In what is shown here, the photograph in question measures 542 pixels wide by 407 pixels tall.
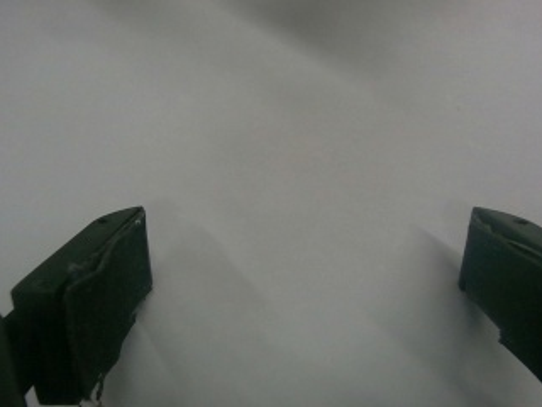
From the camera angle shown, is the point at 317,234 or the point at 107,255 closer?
the point at 107,255

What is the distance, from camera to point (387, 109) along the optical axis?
5.11 inches

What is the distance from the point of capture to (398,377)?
8.9 cm

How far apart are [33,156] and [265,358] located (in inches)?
3.88

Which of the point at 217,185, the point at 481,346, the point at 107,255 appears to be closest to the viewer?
the point at 107,255

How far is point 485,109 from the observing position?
0.130m

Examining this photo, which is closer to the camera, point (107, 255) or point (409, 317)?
point (107, 255)

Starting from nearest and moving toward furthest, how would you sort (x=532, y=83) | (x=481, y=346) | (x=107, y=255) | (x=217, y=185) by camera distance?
(x=107, y=255)
(x=481, y=346)
(x=217, y=185)
(x=532, y=83)

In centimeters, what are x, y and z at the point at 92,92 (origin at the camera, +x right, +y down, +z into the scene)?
(-6.5, -4.1, 13.4)

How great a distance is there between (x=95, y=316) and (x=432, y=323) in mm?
80

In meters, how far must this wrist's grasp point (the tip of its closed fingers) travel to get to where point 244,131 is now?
0.038

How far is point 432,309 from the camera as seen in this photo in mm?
97

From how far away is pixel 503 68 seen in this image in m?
0.140

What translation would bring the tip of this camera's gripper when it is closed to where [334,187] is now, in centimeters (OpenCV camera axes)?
(1.0, -1.1, 0.3)

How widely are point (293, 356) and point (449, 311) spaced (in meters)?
0.043

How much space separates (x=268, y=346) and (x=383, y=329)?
3.0 cm

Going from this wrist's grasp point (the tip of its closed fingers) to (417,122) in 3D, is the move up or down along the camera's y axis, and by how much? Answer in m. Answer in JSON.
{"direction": "up", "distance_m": 0.034}

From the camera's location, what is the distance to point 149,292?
0.099 metres

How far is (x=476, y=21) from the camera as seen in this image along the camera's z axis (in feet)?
0.504

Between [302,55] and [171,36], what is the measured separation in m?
0.053

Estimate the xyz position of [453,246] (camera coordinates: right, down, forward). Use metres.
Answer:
(0.052, 0.012, 0.105)

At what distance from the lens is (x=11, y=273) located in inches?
4.03

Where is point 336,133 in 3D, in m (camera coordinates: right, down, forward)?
(0.022, -0.024, 0.125)

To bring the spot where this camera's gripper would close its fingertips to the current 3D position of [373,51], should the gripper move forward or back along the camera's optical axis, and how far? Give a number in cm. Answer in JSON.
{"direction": "forward", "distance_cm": 3.2}

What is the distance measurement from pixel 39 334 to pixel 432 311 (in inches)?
3.48

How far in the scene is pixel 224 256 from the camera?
4.11 inches
